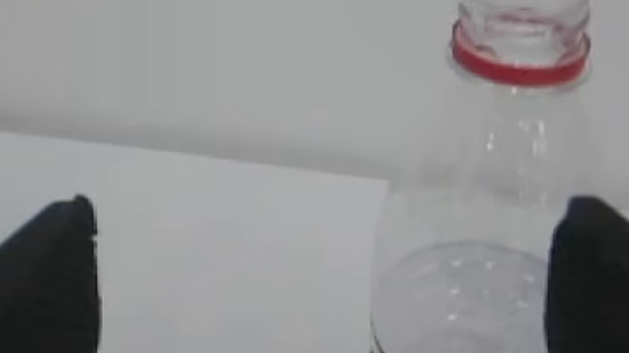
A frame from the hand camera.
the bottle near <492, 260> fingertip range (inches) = 4
